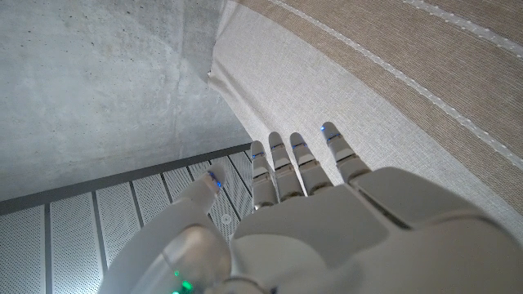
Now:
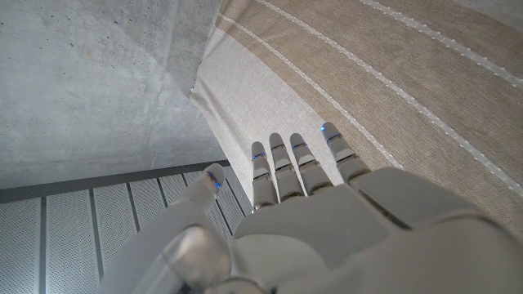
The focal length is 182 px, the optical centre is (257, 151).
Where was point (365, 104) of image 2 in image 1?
[416, 51]
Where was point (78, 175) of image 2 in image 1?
[118, 170]
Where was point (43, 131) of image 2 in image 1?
[83, 131]
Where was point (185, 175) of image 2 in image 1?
[212, 161]
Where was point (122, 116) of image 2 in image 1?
[147, 109]
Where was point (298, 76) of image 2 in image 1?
[326, 34]
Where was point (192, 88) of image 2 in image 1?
[209, 72]
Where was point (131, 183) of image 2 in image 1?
[165, 173]
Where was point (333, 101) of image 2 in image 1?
[372, 55]
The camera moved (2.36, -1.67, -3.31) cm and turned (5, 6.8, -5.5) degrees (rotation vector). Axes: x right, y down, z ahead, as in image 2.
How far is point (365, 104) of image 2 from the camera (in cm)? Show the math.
Match in image 1: (416, 51)
Lens distortion: small, but non-square pixels can throw off triangulation
Depth by eye: about 47.1 cm
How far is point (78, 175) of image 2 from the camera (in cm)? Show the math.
Match in image 1: (118, 170)
Lens distortion: small
Corrected for the turn = (118, 170) rotated by (-5, -6.8, 5.5) degrees = (76, 173)
Parallax in x = 76 - 78 = -2 px, too small to triangulate
Depth by eye: about 116.4 cm
